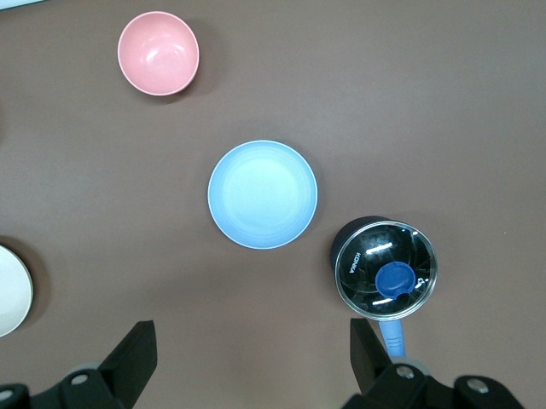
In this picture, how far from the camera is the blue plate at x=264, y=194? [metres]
The camera is 0.619 metres from the blue plate at x=264, y=194.
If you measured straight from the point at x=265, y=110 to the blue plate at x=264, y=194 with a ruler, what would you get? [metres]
approx 0.155 metres
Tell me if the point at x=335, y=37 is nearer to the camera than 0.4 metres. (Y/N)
N
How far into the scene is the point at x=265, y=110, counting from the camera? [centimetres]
Close to 60.6 centimetres.
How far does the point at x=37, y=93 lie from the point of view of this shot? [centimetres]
It's 60.5 centimetres away.
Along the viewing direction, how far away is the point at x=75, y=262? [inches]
It's 25.2 inches away.
